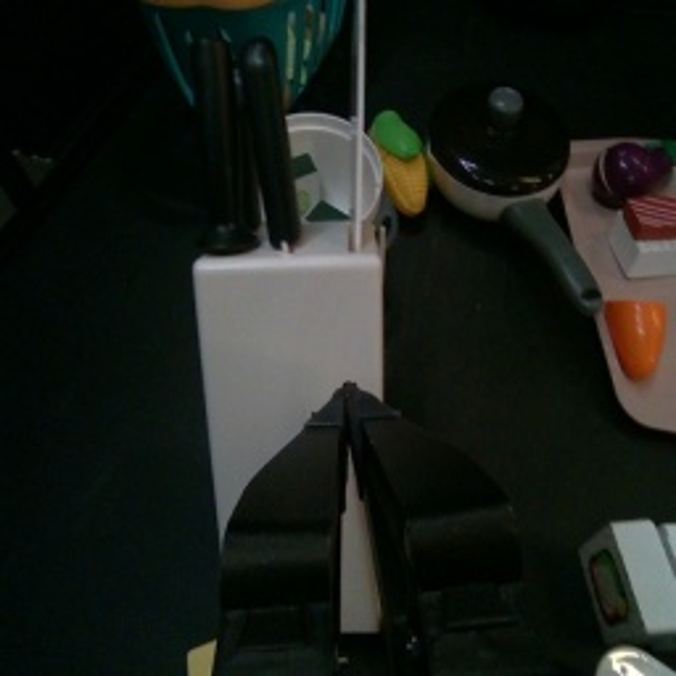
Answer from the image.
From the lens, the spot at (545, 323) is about 11.7 inches away.
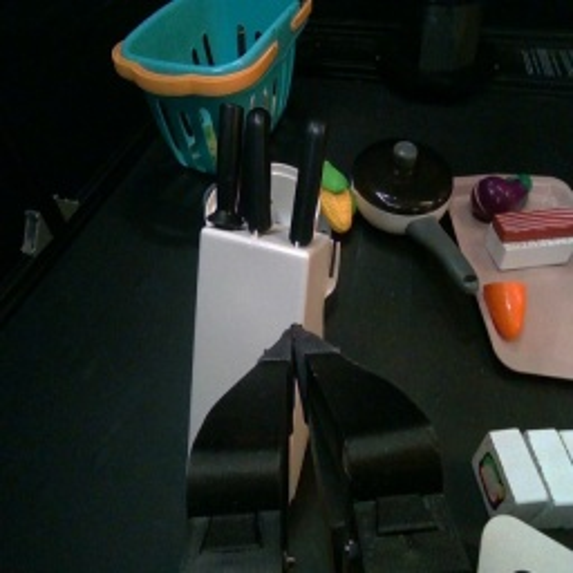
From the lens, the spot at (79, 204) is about 17.3 inches away.
